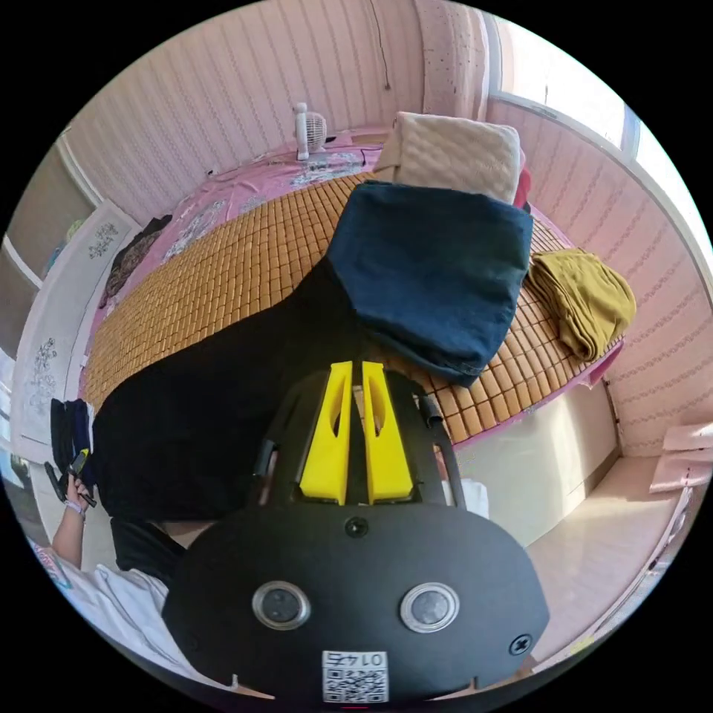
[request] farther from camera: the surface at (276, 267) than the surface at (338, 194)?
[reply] No
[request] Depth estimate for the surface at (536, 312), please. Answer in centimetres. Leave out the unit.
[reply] 30
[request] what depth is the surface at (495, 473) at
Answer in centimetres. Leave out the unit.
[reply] 65
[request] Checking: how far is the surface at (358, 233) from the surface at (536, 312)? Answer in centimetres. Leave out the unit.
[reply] 35
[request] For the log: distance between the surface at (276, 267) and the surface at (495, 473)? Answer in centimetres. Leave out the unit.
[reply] 100
